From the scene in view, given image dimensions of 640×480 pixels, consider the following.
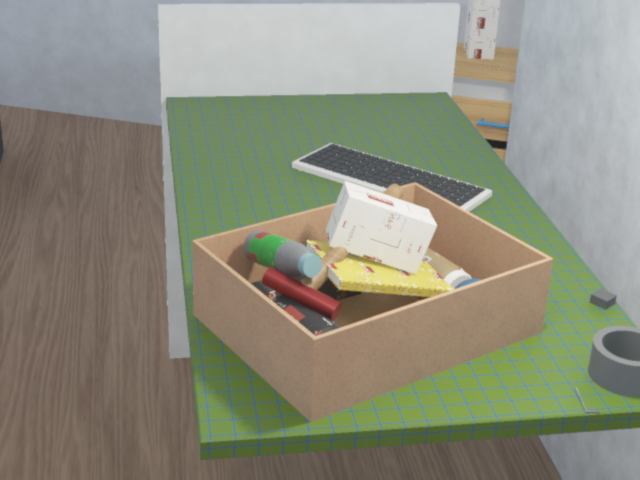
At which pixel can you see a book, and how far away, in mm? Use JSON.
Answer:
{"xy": [380, 275], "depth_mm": 1445}

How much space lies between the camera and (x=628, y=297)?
194.1cm

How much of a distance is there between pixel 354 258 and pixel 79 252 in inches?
72.05

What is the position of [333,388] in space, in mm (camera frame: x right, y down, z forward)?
(17, 183, 1301)

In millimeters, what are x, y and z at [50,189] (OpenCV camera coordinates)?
(-902, -169, 3532)

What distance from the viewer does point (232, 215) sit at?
181.7 centimetres

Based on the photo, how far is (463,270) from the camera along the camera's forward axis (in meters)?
1.558

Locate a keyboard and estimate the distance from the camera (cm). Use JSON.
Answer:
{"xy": [385, 174], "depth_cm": 195.9}

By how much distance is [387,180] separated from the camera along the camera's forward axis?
1.934 meters

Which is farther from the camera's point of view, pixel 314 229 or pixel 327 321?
pixel 314 229

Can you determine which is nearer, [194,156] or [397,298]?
[397,298]

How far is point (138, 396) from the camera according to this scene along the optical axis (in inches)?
98.62

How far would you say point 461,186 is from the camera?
1.923 m

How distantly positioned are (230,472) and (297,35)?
0.964 meters

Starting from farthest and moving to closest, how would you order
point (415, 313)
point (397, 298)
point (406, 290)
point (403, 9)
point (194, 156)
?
point (403, 9) → point (194, 156) → point (397, 298) → point (406, 290) → point (415, 313)

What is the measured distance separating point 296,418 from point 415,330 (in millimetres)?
189

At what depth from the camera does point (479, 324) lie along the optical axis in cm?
141.9

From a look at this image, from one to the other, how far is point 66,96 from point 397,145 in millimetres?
2347

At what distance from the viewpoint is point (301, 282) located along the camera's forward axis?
4.602ft
